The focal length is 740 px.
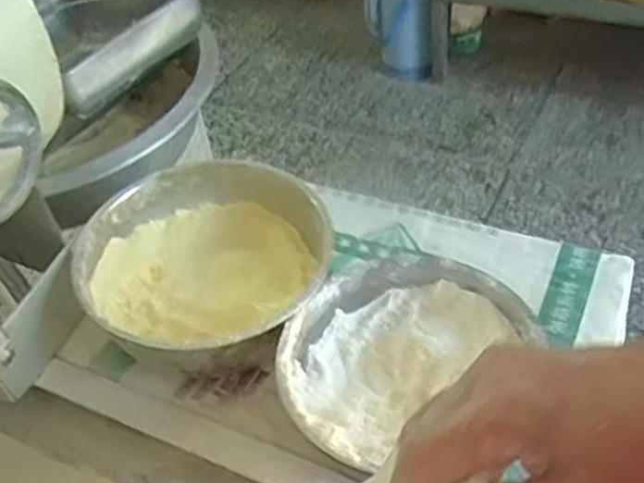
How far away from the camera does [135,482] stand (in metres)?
0.713

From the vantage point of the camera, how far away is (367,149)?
6.427 feet

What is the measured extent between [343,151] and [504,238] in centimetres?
117.5

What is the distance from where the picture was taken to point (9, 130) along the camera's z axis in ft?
1.551

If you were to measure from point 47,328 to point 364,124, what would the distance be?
4.749 feet

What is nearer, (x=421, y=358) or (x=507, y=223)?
(x=421, y=358)

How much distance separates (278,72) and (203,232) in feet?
5.029

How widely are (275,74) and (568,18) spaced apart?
86.4 centimetres

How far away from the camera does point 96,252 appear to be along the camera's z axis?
75.6 cm

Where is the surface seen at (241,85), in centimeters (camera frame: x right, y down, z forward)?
(-24.4, -47.4, 225.0)

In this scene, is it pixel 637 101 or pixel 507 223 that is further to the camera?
pixel 637 101

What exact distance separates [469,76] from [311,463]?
168.7 centimetres

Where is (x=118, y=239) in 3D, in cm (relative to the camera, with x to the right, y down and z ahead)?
(-22.0, -0.3, 80.3)

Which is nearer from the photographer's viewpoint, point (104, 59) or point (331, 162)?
point (104, 59)

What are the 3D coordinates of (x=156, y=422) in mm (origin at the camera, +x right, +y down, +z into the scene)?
(-152, 167, 683)

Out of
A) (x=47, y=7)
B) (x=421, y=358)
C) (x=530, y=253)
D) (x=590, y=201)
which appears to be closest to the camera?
(x=421, y=358)

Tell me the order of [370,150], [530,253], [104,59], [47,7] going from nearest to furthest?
[530,253] < [104,59] < [47,7] < [370,150]

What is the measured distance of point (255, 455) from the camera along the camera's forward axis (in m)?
0.649

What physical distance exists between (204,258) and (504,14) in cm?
152.8

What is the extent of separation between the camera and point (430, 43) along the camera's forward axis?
6.801 ft

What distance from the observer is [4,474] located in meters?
0.702

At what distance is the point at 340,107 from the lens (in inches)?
84.65

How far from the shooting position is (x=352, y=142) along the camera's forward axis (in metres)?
2.008
